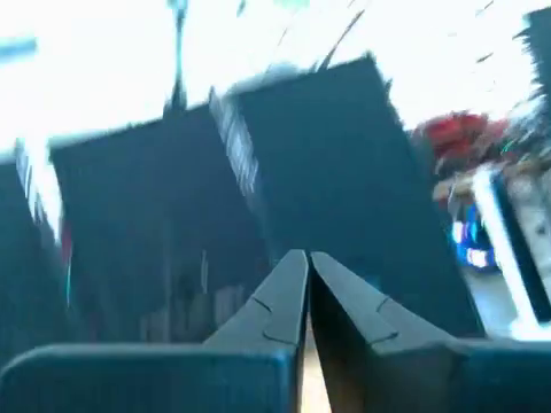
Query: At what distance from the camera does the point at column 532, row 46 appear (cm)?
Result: Estimated at 131.1 centimetres.
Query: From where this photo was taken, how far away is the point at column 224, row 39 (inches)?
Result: Maybe 63.3 inches.
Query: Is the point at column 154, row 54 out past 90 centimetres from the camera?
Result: Yes
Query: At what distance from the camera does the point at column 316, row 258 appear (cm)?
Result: I'd say 9.9 centimetres.
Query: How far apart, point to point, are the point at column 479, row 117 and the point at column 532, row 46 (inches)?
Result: approx 44.7 inches
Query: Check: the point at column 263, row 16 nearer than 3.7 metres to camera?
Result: Yes
